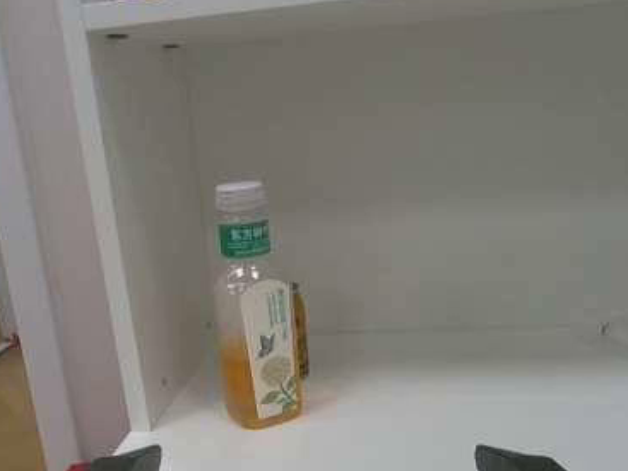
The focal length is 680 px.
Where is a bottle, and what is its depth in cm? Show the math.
Pixel: (254, 302)
Endpoints: (240, 182), (266, 425)
Size in pixels = √((266 - 240)² + (425 - 182)²) = 244 px
Actual size ≈ 20.4 cm
Distance = focal length · actual size / size in pixels = 680 · 20.4 / 244 = 56.9 cm
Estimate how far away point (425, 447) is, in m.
0.53
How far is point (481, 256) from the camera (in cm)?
73.4
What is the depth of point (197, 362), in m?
0.73
